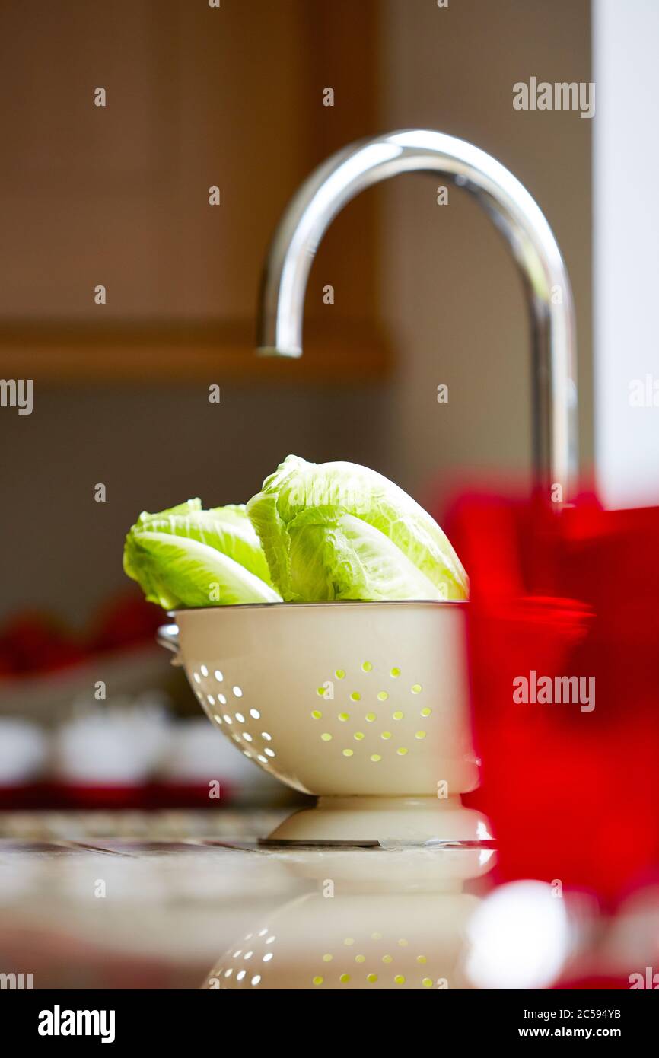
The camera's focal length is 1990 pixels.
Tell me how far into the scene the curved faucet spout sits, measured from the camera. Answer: 1.50 m.
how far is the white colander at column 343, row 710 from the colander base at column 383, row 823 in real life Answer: 0.09 m.
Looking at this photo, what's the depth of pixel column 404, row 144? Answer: 1.45 m.
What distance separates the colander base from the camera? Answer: 1.43 m.
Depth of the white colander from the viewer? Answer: 1.42 m.
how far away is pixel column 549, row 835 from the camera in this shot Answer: 1.30 m.
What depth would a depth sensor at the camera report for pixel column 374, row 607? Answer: 1.39 m.
